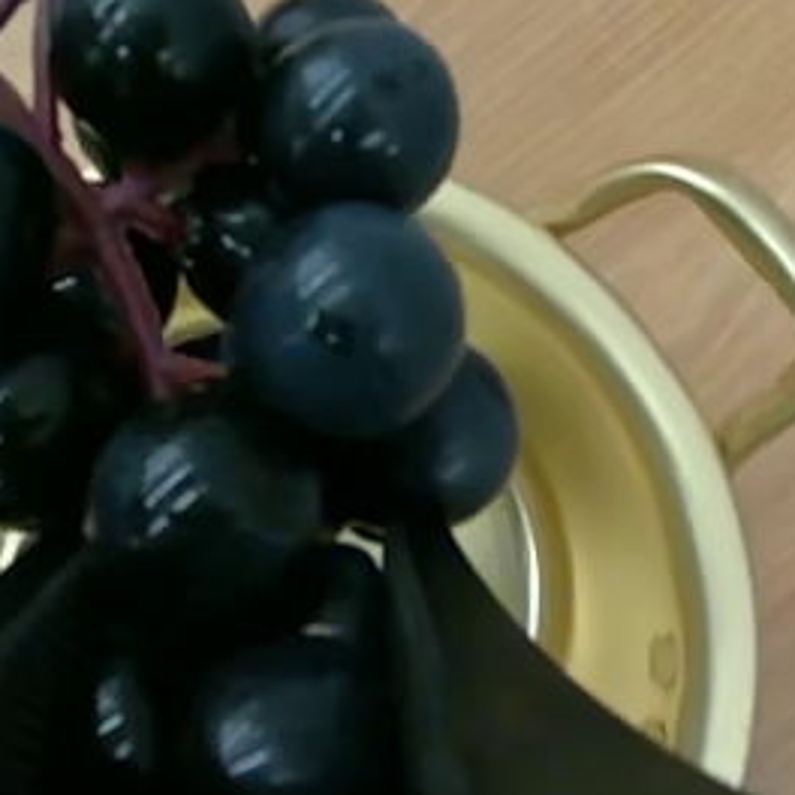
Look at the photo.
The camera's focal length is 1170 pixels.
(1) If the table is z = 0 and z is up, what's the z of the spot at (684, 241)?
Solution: 0.000 metres
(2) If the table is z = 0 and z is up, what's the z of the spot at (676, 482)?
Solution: 0.075 metres
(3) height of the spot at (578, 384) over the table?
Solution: 0.070 metres
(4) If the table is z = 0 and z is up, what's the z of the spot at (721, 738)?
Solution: 0.076 metres
